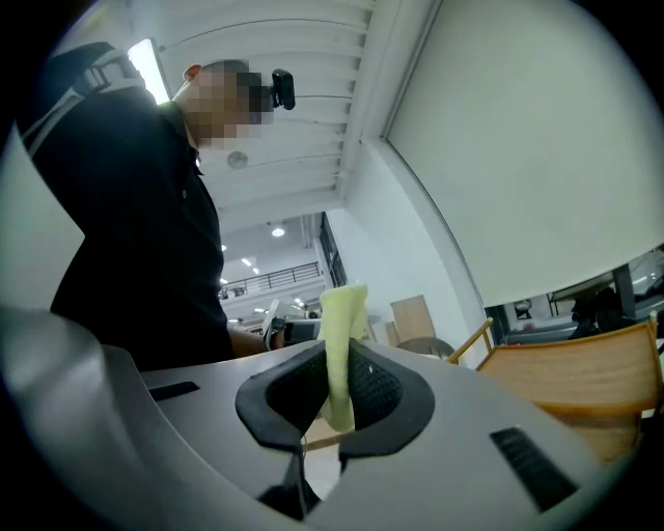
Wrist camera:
Please compare point (313, 188) and the cloth at (340, 342) and say which is nearer to the camera. Reply in plain English. The cloth at (340, 342) is nearer the lens.
From the camera, how far is point (237, 234)? Reply in plain English. Around 4.86 meters.
Please determine how far apart point (372, 129) and point (297, 200) are. Reply in plain English. 1.40 meters or so.
Estimate the distance from the camera to point (322, 155). Reply in plain English. That's 1.74 meters.
Tell me the distance between point (432, 216) and the cloth at (340, 342). Reply in plain English. Looks like 1.25 meters.
which is deeper point (297, 200) or point (372, 129)
Reply in plain English. point (297, 200)
What's the camera's distance to point (432, 216)? Reply in plain English. Approximately 1.05 meters.
Measure the straight-line distance from point (322, 155) to point (237, 234). Reply in plain English. ~4.55 meters
